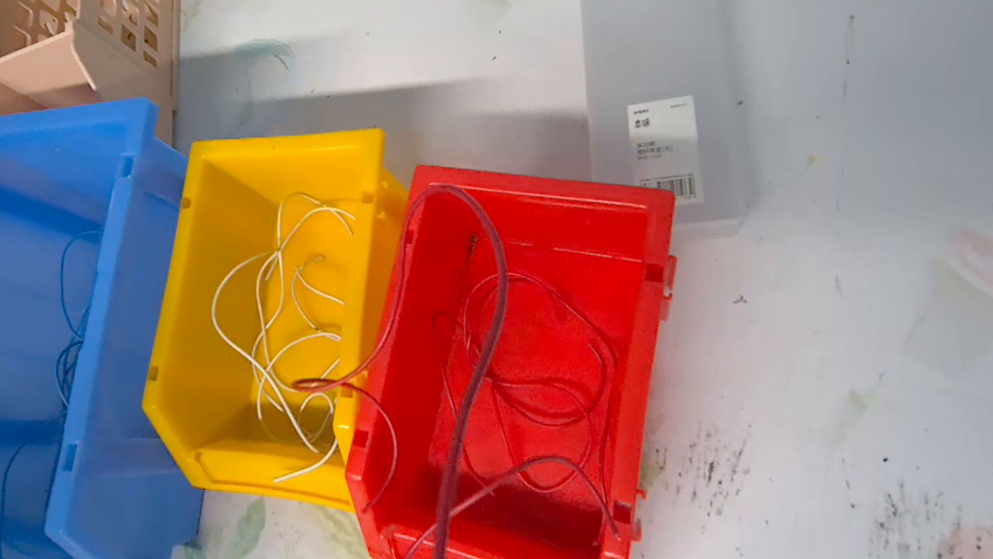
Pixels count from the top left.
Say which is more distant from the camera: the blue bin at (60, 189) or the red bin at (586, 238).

blue bin

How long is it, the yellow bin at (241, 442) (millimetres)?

185

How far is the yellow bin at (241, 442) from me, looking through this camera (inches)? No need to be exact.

14

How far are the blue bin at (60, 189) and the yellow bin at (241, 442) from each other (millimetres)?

214

